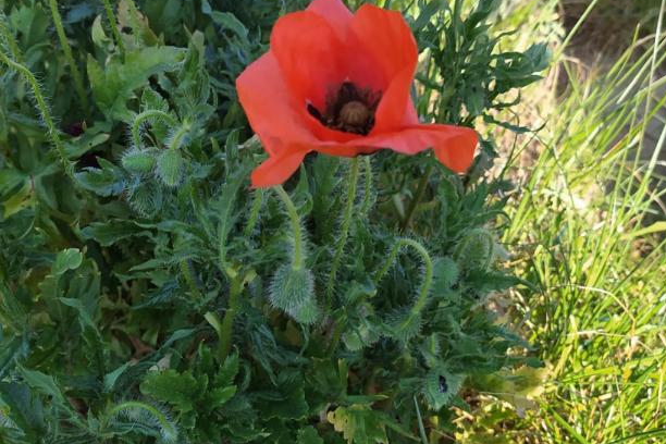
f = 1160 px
In reality, the flower center disc at column 348, row 109 is 2.8 cm wide.
The distance of the green leaf at column 128, row 76 from the flower center disc at column 348, row 109 is about 14.0 cm.
